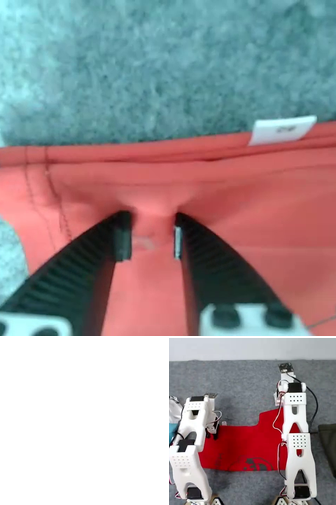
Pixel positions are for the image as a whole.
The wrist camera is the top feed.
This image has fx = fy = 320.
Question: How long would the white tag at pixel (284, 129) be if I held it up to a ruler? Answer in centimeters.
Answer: 2

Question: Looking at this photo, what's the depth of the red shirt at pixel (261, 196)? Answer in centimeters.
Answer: 12

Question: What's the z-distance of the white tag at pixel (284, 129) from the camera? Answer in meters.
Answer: 0.11

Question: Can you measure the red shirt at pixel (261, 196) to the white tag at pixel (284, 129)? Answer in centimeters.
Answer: 3

